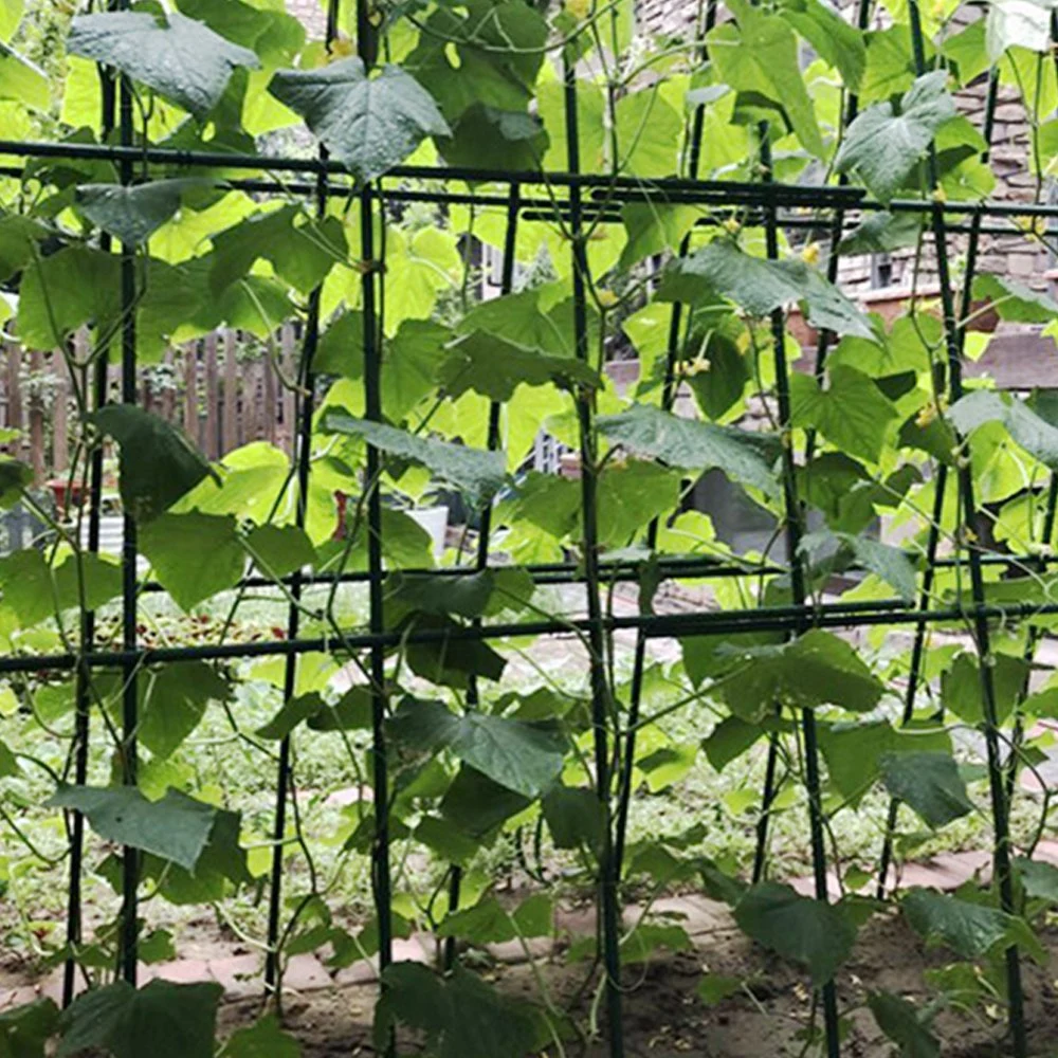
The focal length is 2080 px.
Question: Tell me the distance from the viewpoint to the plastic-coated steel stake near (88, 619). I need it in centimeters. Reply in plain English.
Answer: In this image, the depth of the plastic-coated steel stake near (88, 619) is roughly 253.2 centimeters.

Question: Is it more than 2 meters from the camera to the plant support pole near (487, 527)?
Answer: yes

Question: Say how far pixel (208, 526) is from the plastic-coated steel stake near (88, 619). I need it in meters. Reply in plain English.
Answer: The vector from pixel (208, 526) to the plastic-coated steel stake near (88, 619) has a length of 0.199 meters.

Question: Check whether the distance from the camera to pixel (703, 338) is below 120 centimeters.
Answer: no

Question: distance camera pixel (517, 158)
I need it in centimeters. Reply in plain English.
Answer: The distance between the lens and pixel (517, 158) is 254.4 centimeters.

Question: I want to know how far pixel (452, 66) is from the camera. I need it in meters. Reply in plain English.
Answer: From the viewpoint of this photo, pixel (452, 66) is 2.557 meters away.

